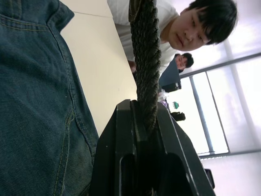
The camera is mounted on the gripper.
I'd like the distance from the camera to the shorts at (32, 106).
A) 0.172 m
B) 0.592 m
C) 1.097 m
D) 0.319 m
A
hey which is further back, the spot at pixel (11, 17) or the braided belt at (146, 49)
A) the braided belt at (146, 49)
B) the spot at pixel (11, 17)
B
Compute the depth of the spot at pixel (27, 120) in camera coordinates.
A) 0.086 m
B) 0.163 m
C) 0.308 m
B
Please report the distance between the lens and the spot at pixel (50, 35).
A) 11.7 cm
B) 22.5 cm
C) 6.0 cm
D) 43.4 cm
B
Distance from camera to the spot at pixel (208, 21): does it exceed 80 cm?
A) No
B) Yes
A
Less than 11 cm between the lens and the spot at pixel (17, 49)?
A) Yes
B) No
B
